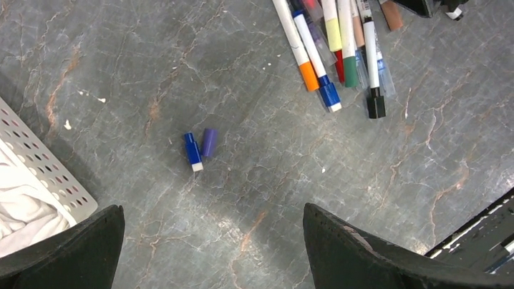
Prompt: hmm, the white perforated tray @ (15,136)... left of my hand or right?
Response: left

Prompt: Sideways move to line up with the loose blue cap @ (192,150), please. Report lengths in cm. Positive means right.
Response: -2.2

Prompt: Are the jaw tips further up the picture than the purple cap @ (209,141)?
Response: no

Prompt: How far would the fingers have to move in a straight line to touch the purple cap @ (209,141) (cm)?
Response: 19.2

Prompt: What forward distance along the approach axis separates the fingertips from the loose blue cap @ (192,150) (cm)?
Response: 14.9

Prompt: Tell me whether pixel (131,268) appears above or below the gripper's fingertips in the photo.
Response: below

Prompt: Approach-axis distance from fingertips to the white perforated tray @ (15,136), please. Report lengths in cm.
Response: 13.3

